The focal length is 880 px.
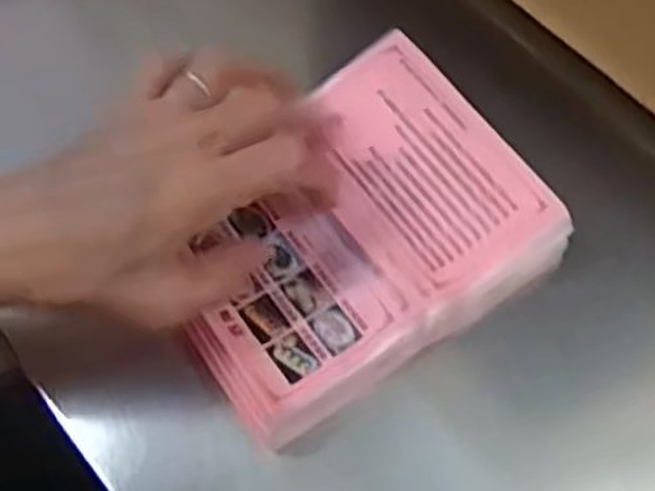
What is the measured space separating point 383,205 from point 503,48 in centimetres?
15.5

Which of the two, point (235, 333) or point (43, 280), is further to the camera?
point (235, 333)

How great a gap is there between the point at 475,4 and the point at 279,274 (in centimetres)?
21.2

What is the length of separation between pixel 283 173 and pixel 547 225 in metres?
0.127

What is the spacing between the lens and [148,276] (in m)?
0.322

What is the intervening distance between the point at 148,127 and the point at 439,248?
0.464ft

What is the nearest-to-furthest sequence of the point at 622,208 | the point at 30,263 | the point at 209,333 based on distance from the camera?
the point at 30,263
the point at 209,333
the point at 622,208

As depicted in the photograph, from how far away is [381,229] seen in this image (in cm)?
39.4

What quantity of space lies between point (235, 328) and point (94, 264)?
0.079 m

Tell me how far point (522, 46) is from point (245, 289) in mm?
227

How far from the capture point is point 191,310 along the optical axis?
0.339m

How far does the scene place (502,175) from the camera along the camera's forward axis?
398 millimetres

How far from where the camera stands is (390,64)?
42.5cm

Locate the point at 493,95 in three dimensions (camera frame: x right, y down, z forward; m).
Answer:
(0.098, -0.089, 0.517)

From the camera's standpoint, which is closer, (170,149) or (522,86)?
(170,149)

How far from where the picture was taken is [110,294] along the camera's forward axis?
0.320 metres

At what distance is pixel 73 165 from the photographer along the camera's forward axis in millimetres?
326

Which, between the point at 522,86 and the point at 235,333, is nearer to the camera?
the point at 235,333

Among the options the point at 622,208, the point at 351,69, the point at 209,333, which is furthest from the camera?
the point at 622,208

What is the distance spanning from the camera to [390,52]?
16.76 inches

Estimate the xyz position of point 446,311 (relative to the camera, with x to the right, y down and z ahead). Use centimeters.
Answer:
(5.2, 2.9, 38.3)

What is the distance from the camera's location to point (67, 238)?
310mm

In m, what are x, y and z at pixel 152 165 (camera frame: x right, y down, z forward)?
(-0.064, -0.029, 0.323)
